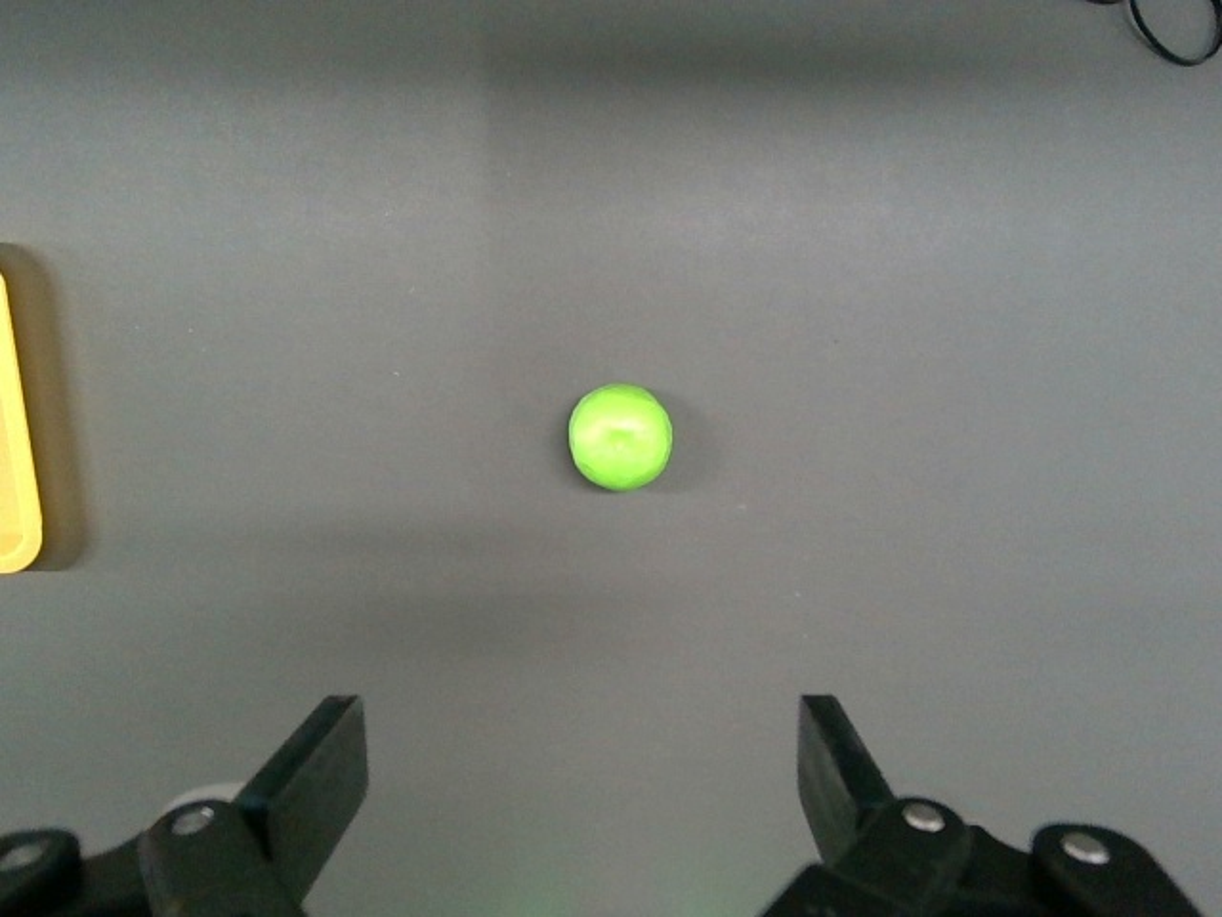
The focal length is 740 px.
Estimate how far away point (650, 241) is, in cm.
55.5
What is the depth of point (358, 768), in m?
0.148
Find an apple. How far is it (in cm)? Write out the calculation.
Location: (623, 436)
Edge pixels: (620, 384), (620, 491)
Size in pixels = 491 - 384 = 107 px
Real size ≈ 7.7 cm
Distance = focal length · real size / size in pixels = 740 · 7.7 / 107 = 53.3 cm
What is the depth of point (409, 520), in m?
0.604
